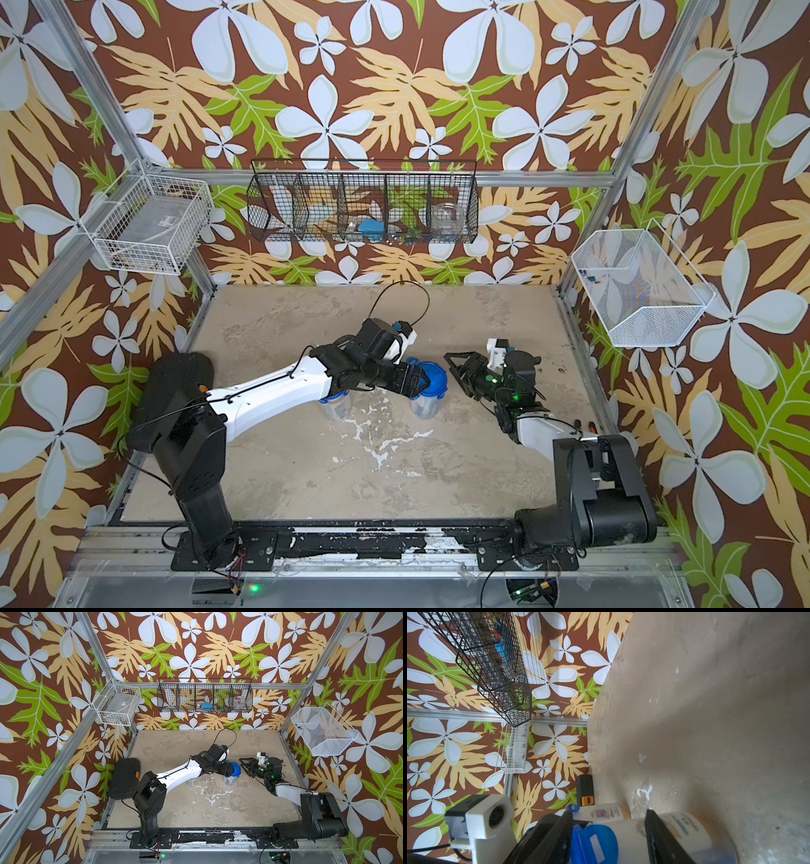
- Lining up with the blue lid at (607, 850) — what's the left/right and up/down move for the gripper? I need it in millimeters. Use a full sentence.
- The end effector points straight at the blue lid at (607, 850) after shifting 1 mm to the left and 43 mm down.
- Tell me the distance from the viewpoint to the blue lid at (607, 850). I need it in millimeters. Use a full sentence.
- The blue lid at (607, 850) lies at roughly 118 mm from the camera.
